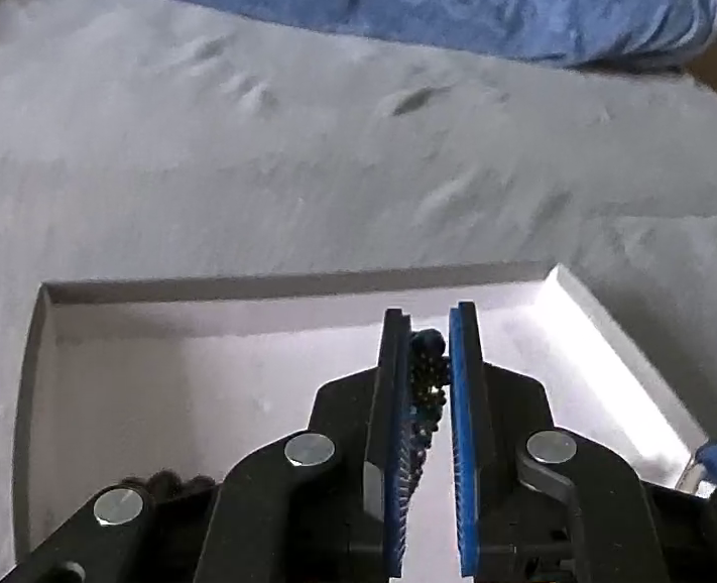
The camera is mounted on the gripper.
- Guess how far the point at (599, 199) is from the lens.
- 21.3 inches
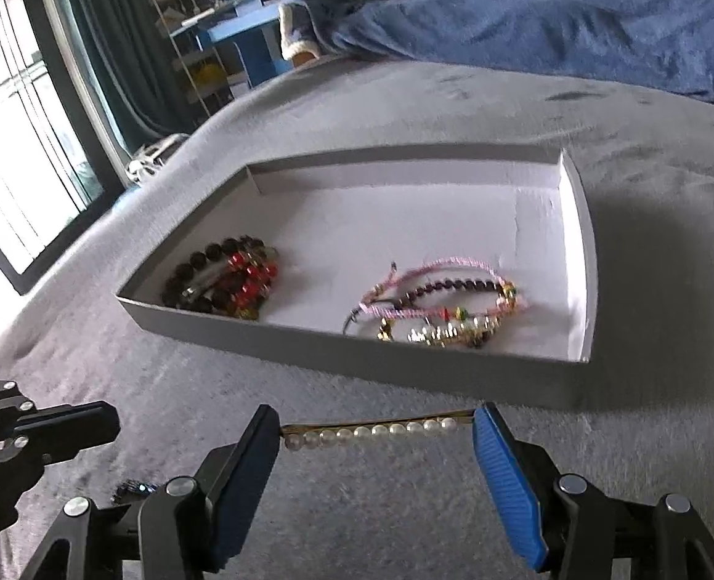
- Guess how far the point at (642, 285) is from the lens.
- 7.0 inches
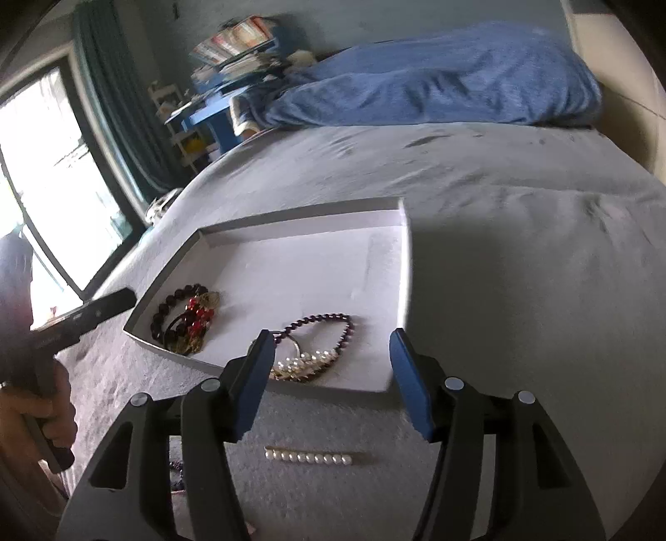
- Guess how far the point at (507, 228) is from the lens.
- 8.8 inches
